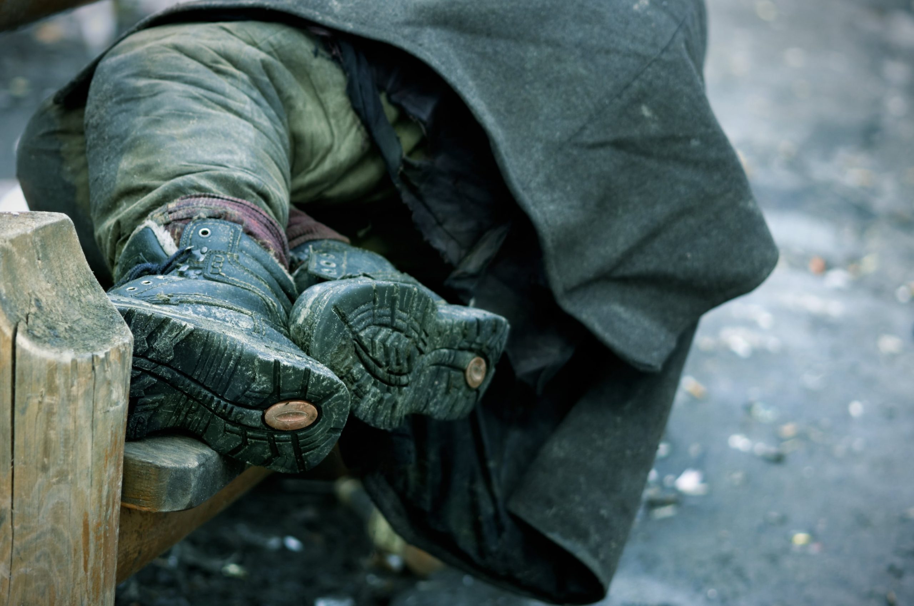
Not the length, the width: how wide is the trouser leg at [219, 126], in mm? Format: JSON Answer: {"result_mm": 240}
What's the camera depth reading for the trouser leg at [219, 126], in mm? Format: JSON Answer: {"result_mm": 1191}
